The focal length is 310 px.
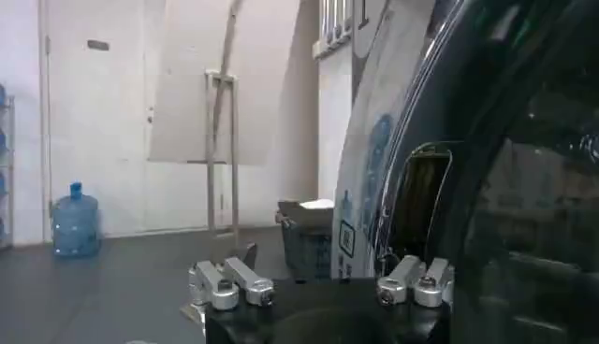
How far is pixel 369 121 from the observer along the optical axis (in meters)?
0.261
